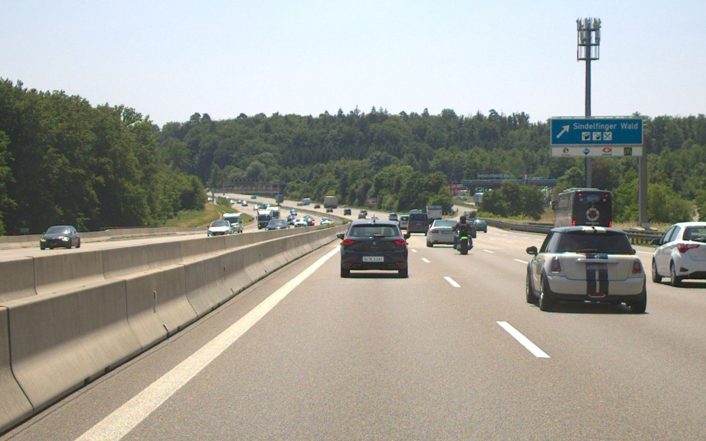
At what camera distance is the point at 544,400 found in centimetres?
1397

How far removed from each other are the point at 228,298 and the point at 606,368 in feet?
38.5

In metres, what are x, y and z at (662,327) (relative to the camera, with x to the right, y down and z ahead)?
(4.30, 1.48, 23.03)

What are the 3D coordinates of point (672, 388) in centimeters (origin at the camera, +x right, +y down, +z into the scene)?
(289, 151, 1496)

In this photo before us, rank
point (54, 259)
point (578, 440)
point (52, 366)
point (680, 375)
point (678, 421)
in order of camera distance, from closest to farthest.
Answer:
point (578, 440)
point (678, 421)
point (52, 366)
point (680, 375)
point (54, 259)

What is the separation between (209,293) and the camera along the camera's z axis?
25.5 metres

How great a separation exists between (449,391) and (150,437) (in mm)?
3863

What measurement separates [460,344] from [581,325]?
165 inches

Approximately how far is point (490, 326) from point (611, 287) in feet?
10.1

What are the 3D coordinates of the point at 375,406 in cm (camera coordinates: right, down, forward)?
(18, 148, 1334)

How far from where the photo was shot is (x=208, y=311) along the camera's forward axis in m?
24.4

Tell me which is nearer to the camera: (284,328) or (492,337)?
(492,337)

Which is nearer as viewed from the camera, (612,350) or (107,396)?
(107,396)

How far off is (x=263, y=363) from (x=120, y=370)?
191 cm

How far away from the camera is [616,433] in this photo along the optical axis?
458 inches

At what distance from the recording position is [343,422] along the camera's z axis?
1234cm

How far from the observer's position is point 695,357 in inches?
721

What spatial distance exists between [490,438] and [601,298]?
1399 centimetres

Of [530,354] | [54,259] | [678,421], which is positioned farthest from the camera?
[54,259]

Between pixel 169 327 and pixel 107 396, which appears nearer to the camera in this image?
pixel 107 396

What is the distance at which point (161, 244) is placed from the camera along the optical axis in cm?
3573

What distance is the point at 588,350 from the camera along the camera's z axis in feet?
62.8

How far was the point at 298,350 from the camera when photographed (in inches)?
747
